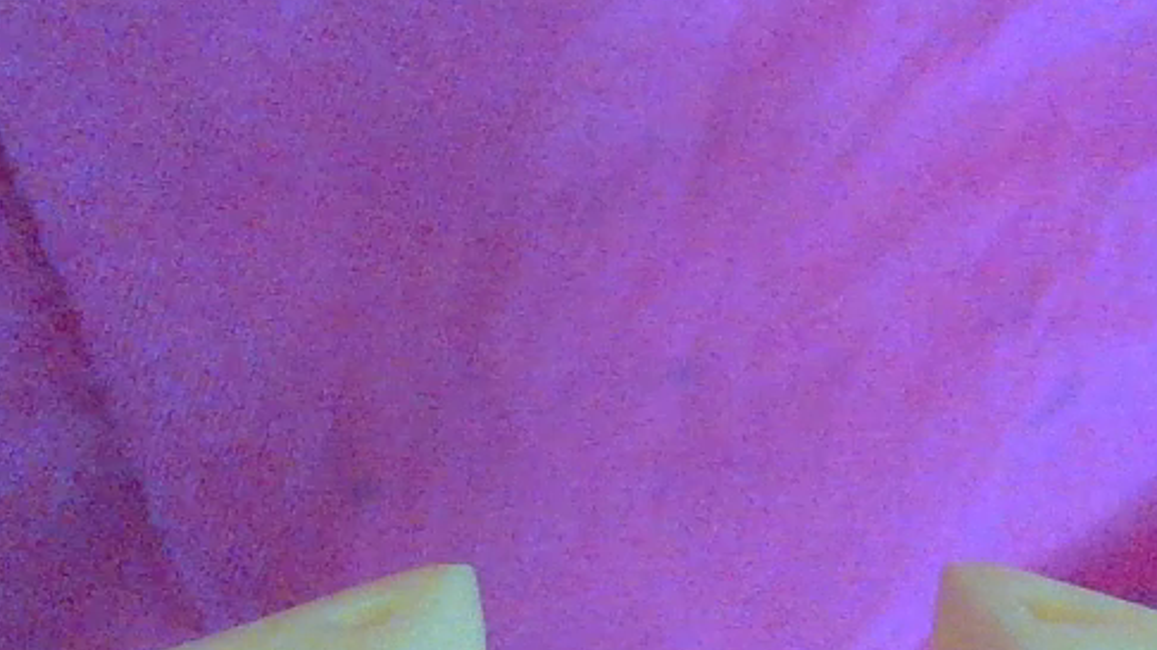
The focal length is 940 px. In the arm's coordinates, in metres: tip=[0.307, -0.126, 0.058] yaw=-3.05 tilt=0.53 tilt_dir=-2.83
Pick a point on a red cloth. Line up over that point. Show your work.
Red cloth: at (705, 163)
Spot straight below the gripper: (552, 431)
Gap right in the picture ≈ 0.023 m
Gap up in the picture ≈ 0.034 m
Picture right, in the arm's axes = (cos(yaw), sin(yaw)) = (cos(-3.05), sin(-3.05)) = (-0.996, -0.091)
Picture up, in the arm's axes = (-sin(yaw), cos(yaw)) = (0.091, -0.996)
Move = gap right × picture right + gap up × picture up = 0.023 × (-0.996, -0.091) + 0.034 × (0.091, -0.996) = (-0.020, -0.036) m
Goal = tip + move = (0.307, -0.126) + (-0.020, -0.036) = (0.287, -0.162) m
Distance to move = √((-0.020)² + (-0.036)²) = 0.041 m
Lined up before moving (within 0.02 m)? 0.041 ≥ 0.02, so no
